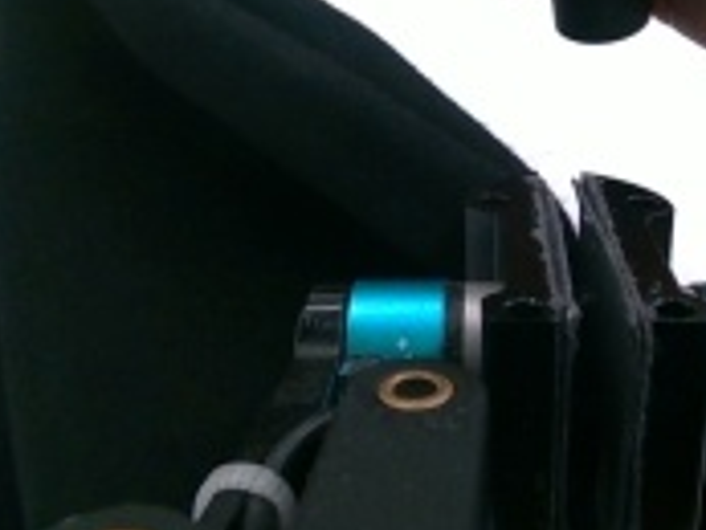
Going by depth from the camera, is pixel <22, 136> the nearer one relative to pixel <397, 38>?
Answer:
yes
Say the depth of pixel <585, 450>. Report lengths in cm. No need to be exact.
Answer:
8
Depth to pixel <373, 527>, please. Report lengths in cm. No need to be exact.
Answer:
6
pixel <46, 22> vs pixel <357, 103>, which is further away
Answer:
pixel <46, 22>
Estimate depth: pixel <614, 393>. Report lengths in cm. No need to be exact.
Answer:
8
